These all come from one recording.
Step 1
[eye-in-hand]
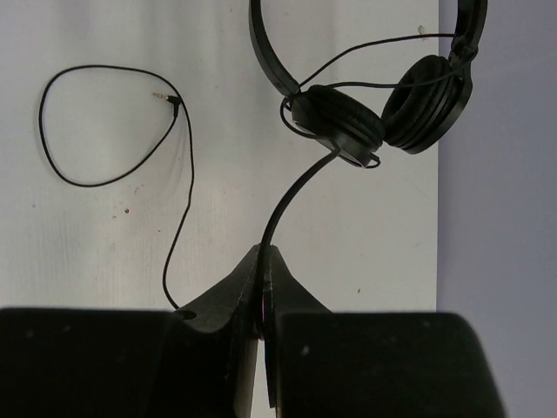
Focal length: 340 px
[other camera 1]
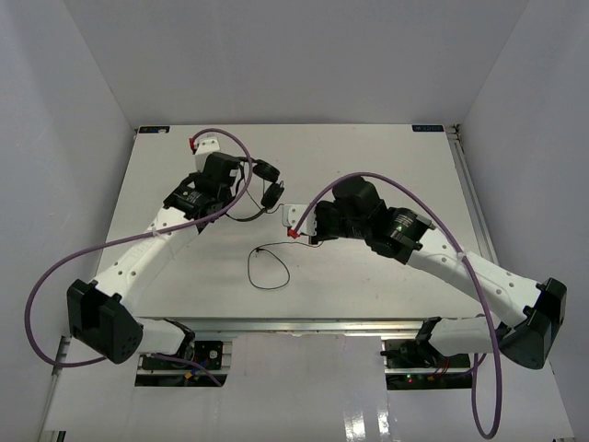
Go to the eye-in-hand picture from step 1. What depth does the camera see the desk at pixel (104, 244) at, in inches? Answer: 12.9 inches
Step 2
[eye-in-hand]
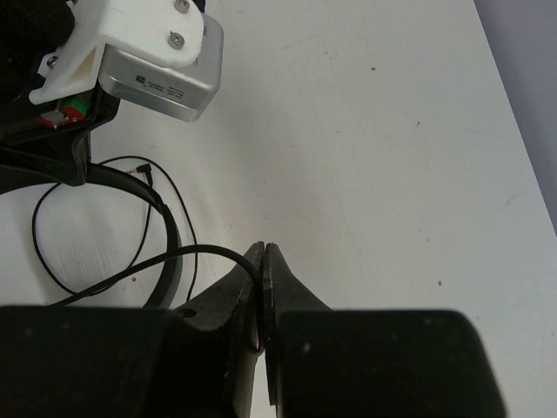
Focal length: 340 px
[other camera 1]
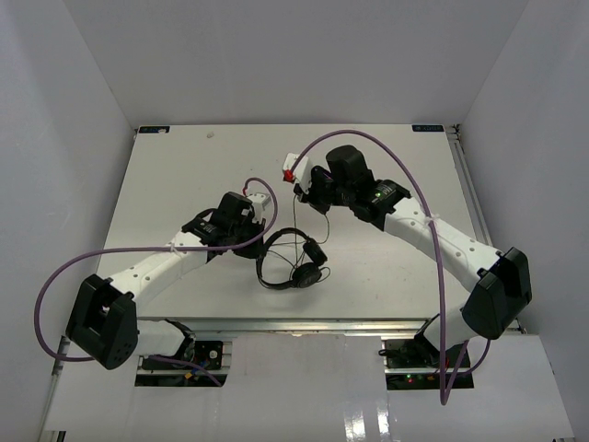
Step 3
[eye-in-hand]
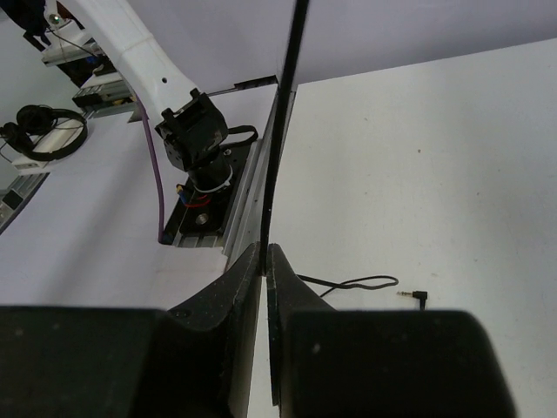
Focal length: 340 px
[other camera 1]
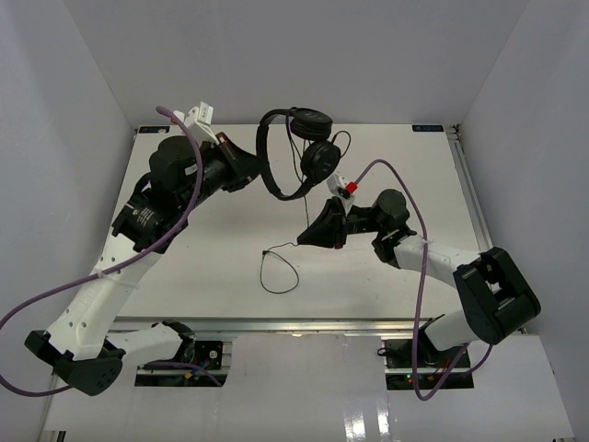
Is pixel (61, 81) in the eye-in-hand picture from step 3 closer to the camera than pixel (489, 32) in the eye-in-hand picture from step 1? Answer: No
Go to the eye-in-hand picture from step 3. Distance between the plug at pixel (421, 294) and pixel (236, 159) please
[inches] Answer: 14.3 inches
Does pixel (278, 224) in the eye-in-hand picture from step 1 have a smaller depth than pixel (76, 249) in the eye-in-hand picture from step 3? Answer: Yes
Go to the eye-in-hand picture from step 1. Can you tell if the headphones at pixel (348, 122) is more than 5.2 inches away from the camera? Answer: Yes
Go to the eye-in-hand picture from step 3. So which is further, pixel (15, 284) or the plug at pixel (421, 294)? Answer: Pixel (15, 284)
